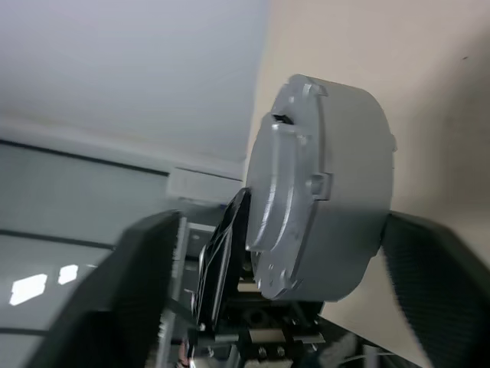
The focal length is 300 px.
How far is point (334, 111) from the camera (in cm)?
8.4
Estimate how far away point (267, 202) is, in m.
0.090
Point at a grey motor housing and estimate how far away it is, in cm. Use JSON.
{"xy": [320, 172], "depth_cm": 7.7}
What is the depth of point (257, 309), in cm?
14.8
